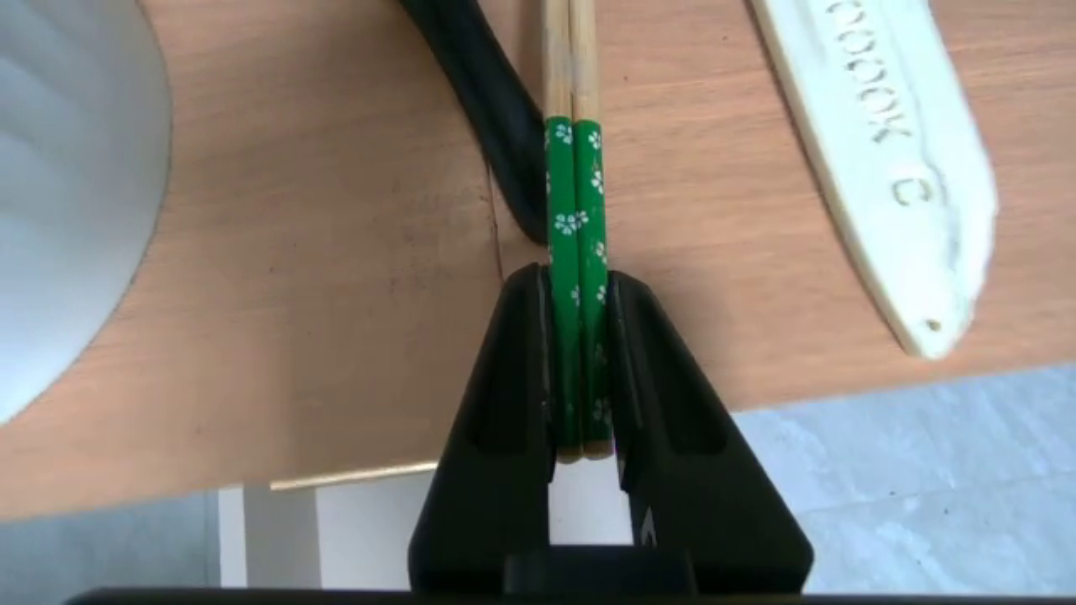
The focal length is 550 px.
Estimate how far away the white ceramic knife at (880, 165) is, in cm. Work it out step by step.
Actual span ≈ 4.4 cm
Endpoints: (821, 189), (978, 128)
Span in pixels = √((978 − 821)² + (189 − 128)²) = 168 px
Distance from the camera = focal length × actual span / span in pixels = 550 × 4.4 / 168 = 14.4 cm
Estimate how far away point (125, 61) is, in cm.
14.1
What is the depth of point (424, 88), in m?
0.162
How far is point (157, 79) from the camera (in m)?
0.153
